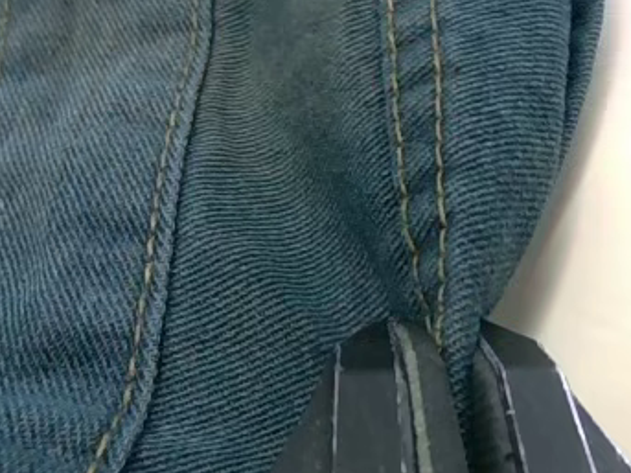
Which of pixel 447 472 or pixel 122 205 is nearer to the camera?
pixel 447 472

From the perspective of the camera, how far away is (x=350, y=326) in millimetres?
98

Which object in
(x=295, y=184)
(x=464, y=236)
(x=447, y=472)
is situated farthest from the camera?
(x=295, y=184)

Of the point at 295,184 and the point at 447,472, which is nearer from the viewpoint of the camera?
the point at 447,472

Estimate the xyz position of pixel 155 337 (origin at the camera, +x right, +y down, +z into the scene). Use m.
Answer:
(-0.021, 0.014, 0.099)

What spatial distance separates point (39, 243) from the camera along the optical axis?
0.110m

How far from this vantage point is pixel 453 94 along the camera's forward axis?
95 mm

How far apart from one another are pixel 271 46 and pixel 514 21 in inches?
1.59

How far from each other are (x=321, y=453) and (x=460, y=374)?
0.063ft

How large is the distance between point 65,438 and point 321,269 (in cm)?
3.9

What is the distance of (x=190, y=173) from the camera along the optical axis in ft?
0.378

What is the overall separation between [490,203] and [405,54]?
26mm

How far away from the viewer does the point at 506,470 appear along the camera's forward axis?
0.198 feet

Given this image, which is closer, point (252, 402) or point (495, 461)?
point (495, 461)

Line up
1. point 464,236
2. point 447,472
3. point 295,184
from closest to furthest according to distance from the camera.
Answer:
point 447,472
point 464,236
point 295,184

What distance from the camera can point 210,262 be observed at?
0.348 feet

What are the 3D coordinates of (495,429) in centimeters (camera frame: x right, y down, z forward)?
(1.7, 1.8, 6.5)

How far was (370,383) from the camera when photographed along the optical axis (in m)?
0.070

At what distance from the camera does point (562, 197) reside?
4.30 inches

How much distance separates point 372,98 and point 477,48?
0.051 feet

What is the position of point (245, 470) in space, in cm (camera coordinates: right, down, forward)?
(-0.9, 3.0, 9.1)

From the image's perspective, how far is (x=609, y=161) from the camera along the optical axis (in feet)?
0.353

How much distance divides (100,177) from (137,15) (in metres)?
0.040
